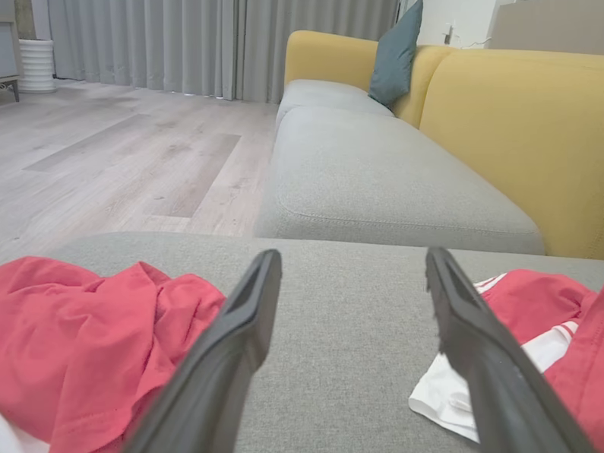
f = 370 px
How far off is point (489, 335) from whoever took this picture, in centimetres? Estimated at 6.8 centimetres.
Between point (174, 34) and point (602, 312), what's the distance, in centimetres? Best guess: 384.3 centimetres.
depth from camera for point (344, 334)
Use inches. Close to 12.3 inches.
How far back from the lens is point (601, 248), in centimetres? The camera is 61.7 centimetres from point (601, 248).
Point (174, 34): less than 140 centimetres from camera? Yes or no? No
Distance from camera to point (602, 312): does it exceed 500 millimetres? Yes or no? No
